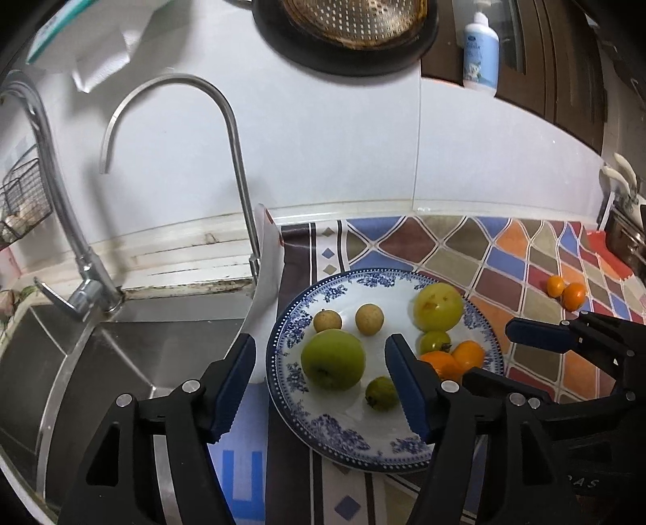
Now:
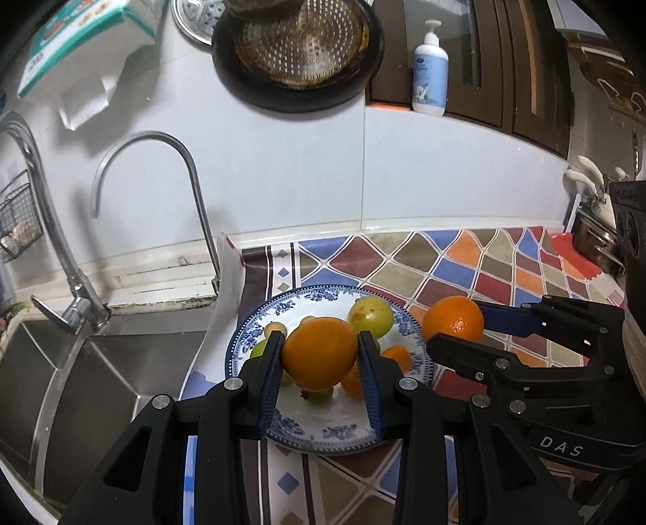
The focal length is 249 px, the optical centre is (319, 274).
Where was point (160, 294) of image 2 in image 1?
[183, 275]
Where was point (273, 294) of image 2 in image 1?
[319, 277]
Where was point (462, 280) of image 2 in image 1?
[515, 271]
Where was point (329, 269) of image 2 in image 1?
[379, 252]
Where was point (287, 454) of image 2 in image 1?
[346, 473]
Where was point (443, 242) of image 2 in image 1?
[495, 229]
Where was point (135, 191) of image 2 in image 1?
[157, 159]
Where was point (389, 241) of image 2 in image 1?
[442, 224]
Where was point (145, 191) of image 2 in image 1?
[169, 159]
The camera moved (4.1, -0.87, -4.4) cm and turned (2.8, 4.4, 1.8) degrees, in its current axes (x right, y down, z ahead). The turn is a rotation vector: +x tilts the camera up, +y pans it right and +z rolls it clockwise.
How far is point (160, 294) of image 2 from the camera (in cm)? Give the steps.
In image 1: (183, 275)
Lens distortion: too large to triangulate
Depth ≈ 35.9 cm
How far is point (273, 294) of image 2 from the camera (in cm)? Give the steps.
In image 1: (319, 277)
Lens distortion: small
Corrected for the turn = (319, 277) rotated by (-2.8, -4.4, -1.8) degrees = (300, 290)
Disparity in x = 300 - 273 = 27 px
Pixels from centre = 300 - 319 = -19 px
Depth = (focal length * move right - pixels from centre * move ahead) / disparity = (249 * 4.1 - (-19) * (-4.4)) / 27 = (1020.9 - 83.6) / 27 = 937.3 / 27 = 34.7 cm
